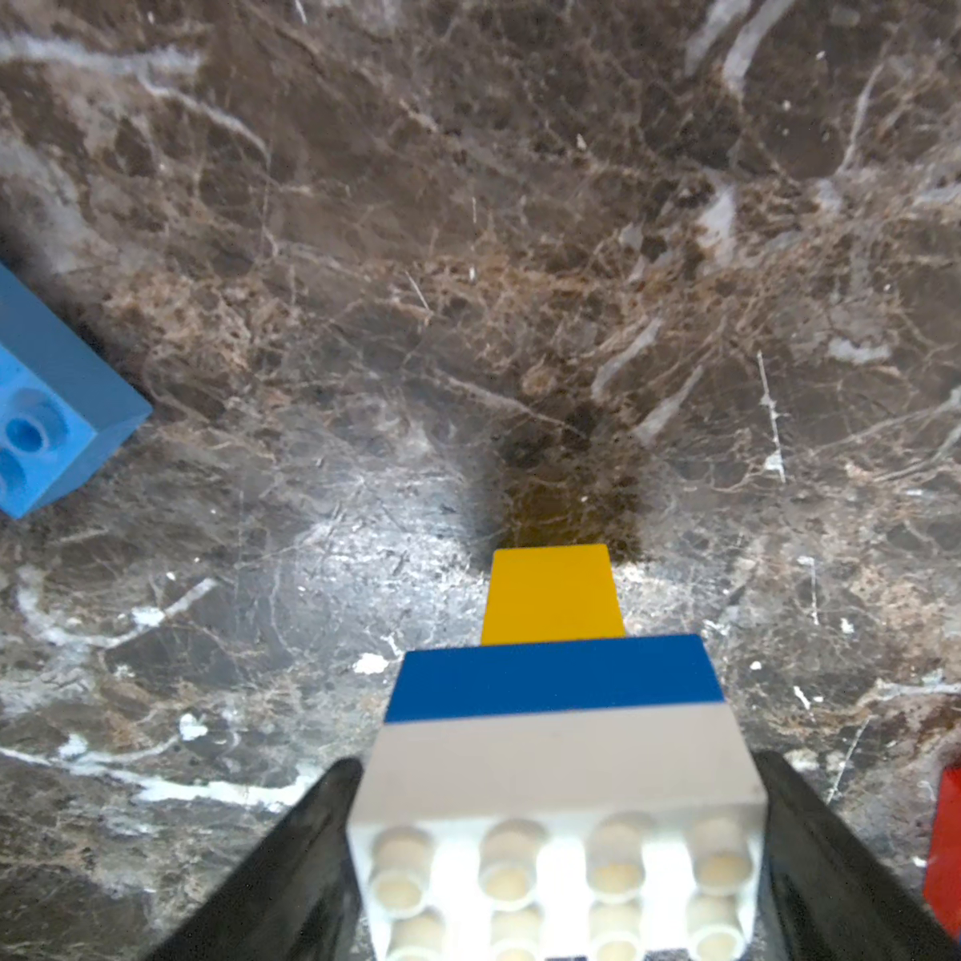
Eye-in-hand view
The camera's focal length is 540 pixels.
> What's the range from the camera to the small light blue lego brick near (40, 392), in cm? Leave out the unit.
11.4
> Up or down in my own frame, to aim at the small light blue lego brick near (40, 392)?
up
> Exercise: find the lateral displacement from the fingertips to the small light blue lego brick near (40, 392). (Unit: cm) Leave out the unit. Positive means left.
+11.1
